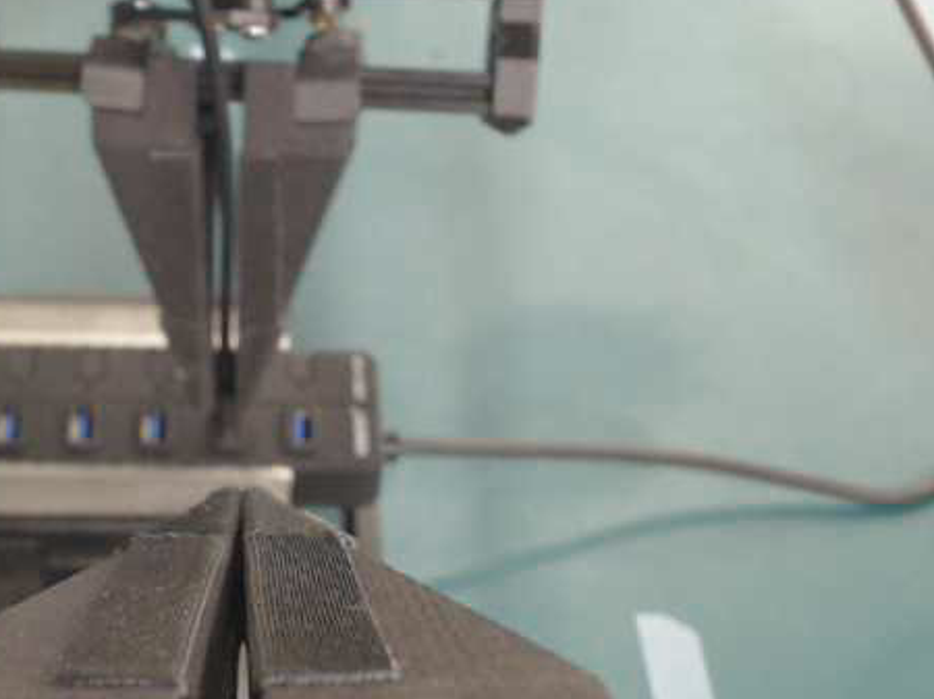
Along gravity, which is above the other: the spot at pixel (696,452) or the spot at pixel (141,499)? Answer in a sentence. It's the spot at pixel (141,499).
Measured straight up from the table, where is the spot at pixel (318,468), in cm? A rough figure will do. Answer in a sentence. It's 5cm up.
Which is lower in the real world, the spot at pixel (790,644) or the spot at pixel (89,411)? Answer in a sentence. The spot at pixel (790,644) is lower.
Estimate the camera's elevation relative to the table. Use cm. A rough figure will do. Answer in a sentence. It's 35cm up.
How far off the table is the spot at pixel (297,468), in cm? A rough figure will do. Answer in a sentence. It's 5cm up.
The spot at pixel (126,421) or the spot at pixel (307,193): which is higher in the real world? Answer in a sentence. It's the spot at pixel (307,193).
